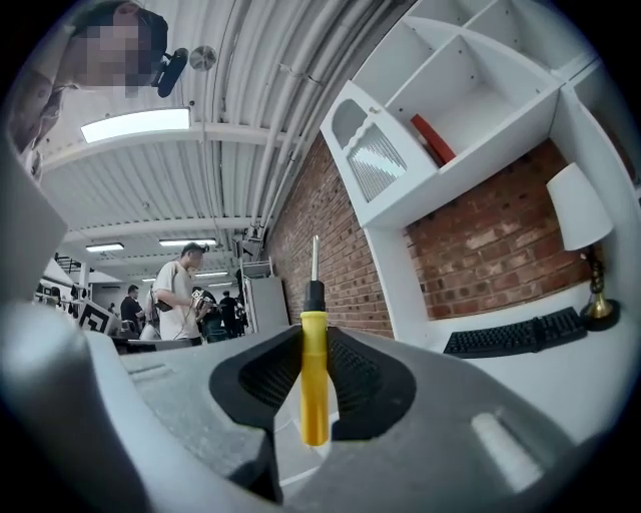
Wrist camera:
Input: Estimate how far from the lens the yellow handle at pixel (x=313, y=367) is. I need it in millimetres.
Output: 93 millimetres
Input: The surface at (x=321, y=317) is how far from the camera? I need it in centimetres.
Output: 10.6 centimetres
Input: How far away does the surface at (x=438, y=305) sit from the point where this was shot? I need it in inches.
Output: 21.7 inches
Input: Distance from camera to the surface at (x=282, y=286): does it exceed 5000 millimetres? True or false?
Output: False
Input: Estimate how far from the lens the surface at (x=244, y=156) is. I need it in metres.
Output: 1.687 metres
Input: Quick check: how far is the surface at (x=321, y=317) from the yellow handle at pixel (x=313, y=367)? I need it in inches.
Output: 1.5 inches
